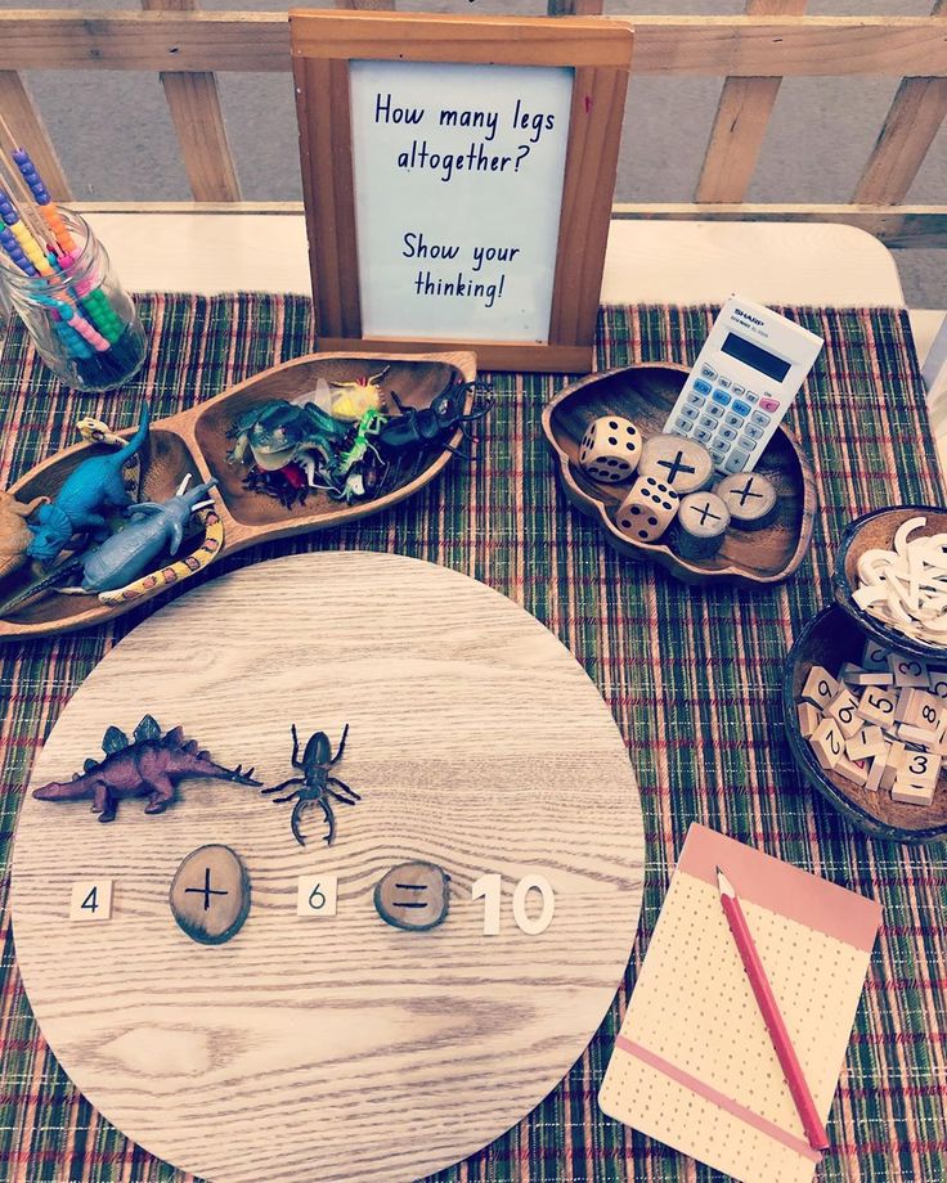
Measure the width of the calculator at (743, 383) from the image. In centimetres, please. About 6.6 centimetres
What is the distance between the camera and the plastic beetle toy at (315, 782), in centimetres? About 100.0 centimetres
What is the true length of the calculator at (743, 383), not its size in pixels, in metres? About 0.101 metres
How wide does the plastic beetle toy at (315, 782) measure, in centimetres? About 5.8 centimetres
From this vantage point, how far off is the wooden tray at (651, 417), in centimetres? About 112.8 centimetres
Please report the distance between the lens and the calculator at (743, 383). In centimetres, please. About 103.7 centimetres
